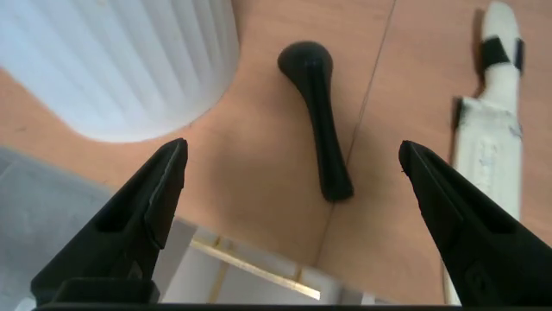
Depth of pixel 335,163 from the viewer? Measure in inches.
It's roughly 8.2 inches from the lens.
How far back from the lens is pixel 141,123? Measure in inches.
It's about 8.5 inches away.
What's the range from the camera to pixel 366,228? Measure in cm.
19.5 centimetres or so.
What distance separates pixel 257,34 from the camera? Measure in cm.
Pixel 257,34 sits about 27.1 centimetres away.
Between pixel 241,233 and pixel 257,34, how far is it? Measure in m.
Somewhere around 0.187 metres.
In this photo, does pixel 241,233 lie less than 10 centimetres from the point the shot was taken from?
nope
